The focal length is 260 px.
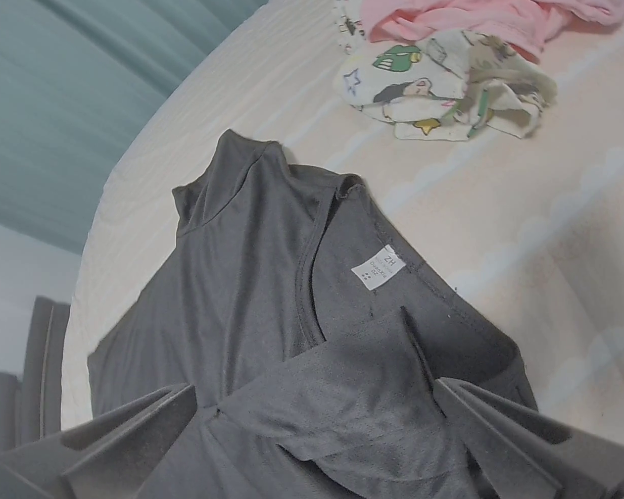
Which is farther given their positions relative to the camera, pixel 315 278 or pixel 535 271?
pixel 315 278

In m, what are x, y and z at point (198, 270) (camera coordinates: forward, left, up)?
(0.285, 0.129, -0.024)

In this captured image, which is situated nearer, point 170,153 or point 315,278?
point 315,278

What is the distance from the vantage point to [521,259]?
129 mm

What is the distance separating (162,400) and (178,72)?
64.52 inches

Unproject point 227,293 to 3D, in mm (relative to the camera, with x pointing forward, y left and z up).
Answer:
(243, 81, -42)

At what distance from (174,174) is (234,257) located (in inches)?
13.18

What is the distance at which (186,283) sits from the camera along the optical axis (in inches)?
11.20

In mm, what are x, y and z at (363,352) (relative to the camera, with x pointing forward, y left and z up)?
(154, -32, -64)

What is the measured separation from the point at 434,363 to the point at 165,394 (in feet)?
0.440

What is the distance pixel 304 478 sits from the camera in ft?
0.456

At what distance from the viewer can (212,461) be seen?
181 millimetres

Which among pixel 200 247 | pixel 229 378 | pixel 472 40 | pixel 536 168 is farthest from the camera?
pixel 200 247

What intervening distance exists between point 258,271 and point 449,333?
0.163 meters

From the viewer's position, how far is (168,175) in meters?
0.498

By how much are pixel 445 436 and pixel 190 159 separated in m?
0.523

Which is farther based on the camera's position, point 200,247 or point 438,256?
point 200,247

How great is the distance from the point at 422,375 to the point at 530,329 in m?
0.066

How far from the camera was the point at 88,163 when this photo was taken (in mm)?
1410

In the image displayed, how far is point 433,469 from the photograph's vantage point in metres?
0.108

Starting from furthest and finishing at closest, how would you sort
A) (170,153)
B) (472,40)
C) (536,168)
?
(170,153)
(536,168)
(472,40)

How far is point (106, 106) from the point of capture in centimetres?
116.5

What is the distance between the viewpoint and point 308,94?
0.307 meters
